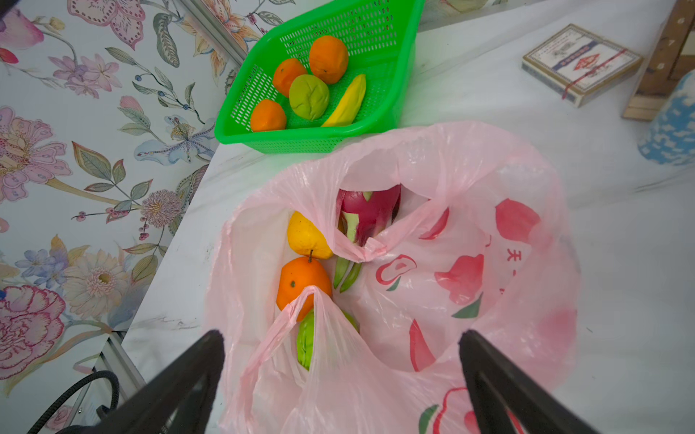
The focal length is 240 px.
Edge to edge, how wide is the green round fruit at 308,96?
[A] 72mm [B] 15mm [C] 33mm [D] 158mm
A
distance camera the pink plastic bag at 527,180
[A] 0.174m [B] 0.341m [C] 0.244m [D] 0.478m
A
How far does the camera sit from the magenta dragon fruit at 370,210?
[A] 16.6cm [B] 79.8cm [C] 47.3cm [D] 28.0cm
D
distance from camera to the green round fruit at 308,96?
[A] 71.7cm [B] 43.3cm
B
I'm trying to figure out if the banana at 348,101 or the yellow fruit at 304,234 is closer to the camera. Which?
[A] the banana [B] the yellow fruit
B
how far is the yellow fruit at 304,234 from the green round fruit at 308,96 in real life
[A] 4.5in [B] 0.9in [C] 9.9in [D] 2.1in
C
